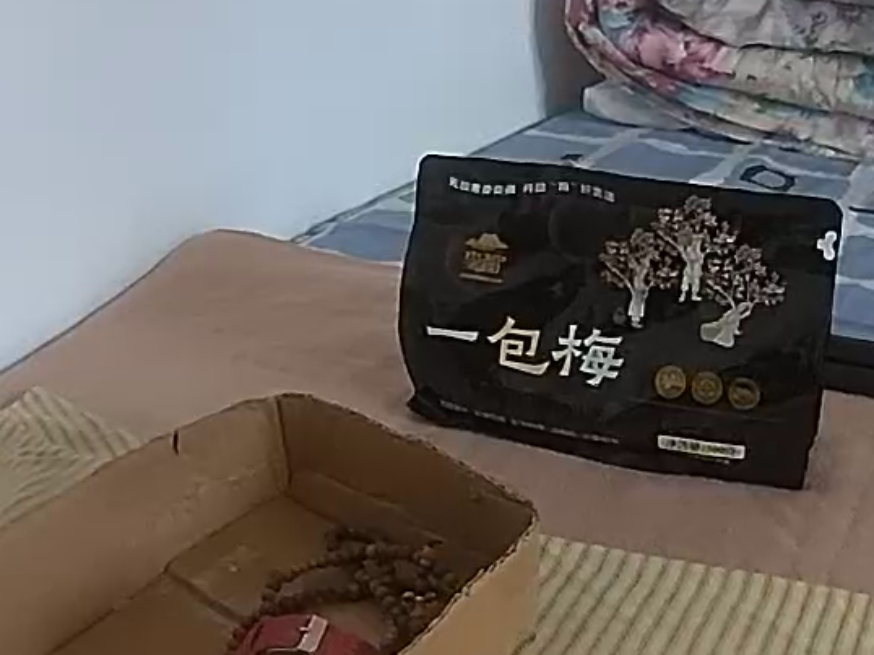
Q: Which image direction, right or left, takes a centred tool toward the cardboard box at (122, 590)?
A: Left
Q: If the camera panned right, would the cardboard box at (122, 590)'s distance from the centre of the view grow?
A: Yes
